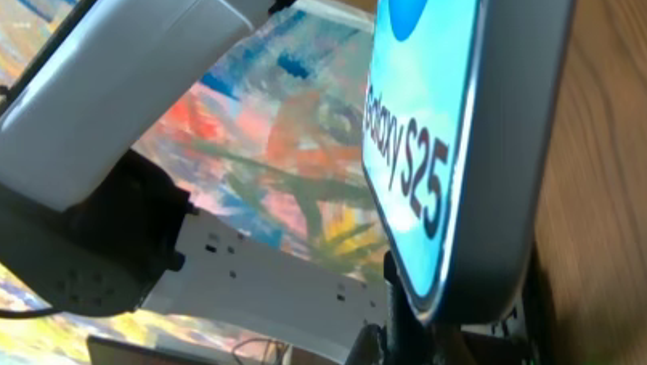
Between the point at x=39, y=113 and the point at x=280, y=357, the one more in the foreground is the point at x=39, y=113.
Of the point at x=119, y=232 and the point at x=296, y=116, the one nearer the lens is the point at x=119, y=232.
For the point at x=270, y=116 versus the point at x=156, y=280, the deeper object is the point at x=270, y=116.
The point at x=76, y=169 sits 29.4 centimetres from the camera.
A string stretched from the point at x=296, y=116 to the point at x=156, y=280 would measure 70.7 centimetres.
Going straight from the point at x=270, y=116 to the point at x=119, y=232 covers 71.5 centimetres.
